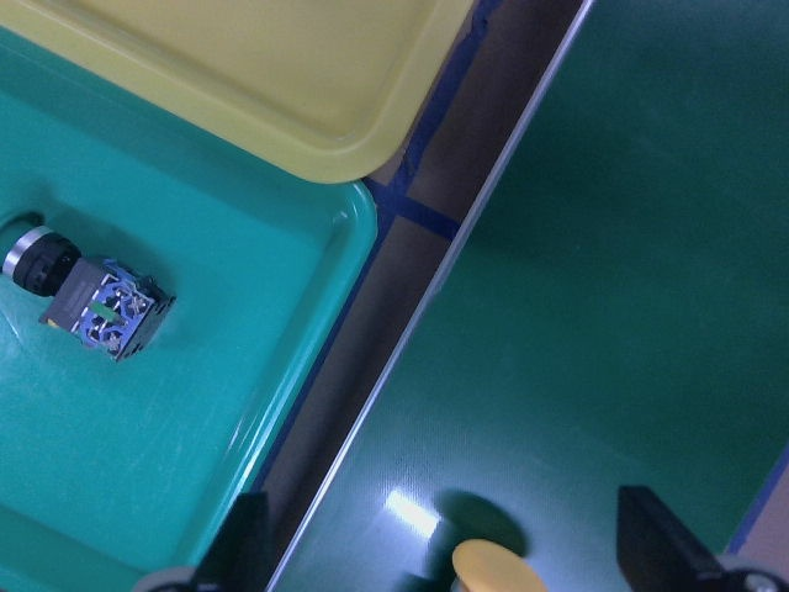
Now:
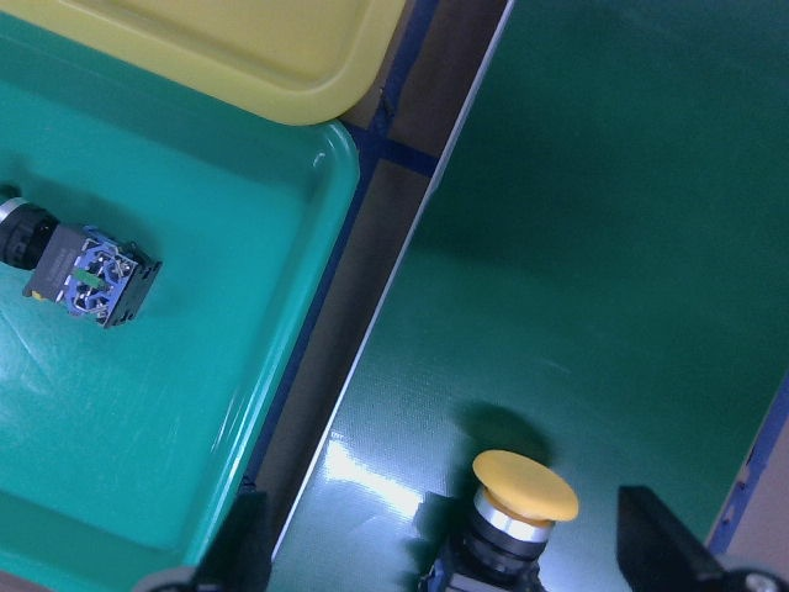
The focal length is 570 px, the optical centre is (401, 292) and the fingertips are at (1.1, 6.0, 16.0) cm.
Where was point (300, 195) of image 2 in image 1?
[317, 244]
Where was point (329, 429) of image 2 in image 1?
[335, 472]
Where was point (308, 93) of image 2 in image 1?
[336, 153]
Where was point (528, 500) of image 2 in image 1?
out of view
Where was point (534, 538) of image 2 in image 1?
out of view
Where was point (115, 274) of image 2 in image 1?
[131, 309]
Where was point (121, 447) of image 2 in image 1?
[120, 470]
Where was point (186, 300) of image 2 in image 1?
[196, 336]
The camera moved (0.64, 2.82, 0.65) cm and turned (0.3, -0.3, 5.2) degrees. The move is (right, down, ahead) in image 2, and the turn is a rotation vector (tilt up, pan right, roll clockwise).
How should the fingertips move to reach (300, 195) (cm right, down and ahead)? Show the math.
Same point in image 1: (317, 244)
Lens distortion: small
Without the rotation = (317, 244) rotated by (-0.3, 0.3, -5.2) degrees = (316, 255)
Shift in y = 255 - 195 = 60 px
Pixels from centre = 255 - 292 = -37 px
Depth = (focal length * move down - pixels from centre * move ahead) / shift = (570 * 2.82 - (-37) * 0.65) / 60 = (1607.4 - (-24.05)) / 60 = 1631.45 / 60 = 27.2 cm
Right of the camera = (x - centre x) * depth / focal length = (300 - 401) * 27.2 / 570 = -4.8 cm
Down from the camera = (y - centre y) * depth / focal length = (195 - 292) * 27.2 / 570 = -4.6 cm
From the fingertips = (right, down, depth) - fingertips = (-4.8, -4.6, 27.2) - (1.1, 6.0, 16.0) = (-5.9, -10.6, 11.2) cm
Between the fingers? no
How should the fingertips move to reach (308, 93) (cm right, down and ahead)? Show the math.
Same point in image 1: (336, 153)
Lens distortion: small
Without the rotation = (336, 153) rotated by (-0.3, 0.3, -5.2) degrees = (327, 163)
Shift in y = 163 - 93 = 70 px
Pixels from centre = 163 - 292 = -129 px
Depth = (focal length * move down - pixels from centre * move ahead) / shift = (570 * 2.82 - (-129) * 0.65) / 70 = (1607.4 - (-83.85)) / 70 = 1691.25 / 70 = 24.2 cm
Right of the camera = (x - centre x) * depth / focal length = (308 - 401) * 24.2 / 570 = -3.9 cm
Down from the camera = (y - centre y) * depth / focal length = (93 - 292) * 24.2 / 570 = -8.4 cm
From the fingertips = (right, down, depth) - fingertips = (-3.9, -8.4, 24.2) - (1.1, 6.0, 16.0) = (-5.0, -14.4, 8.2) cm
Between the fingers? no
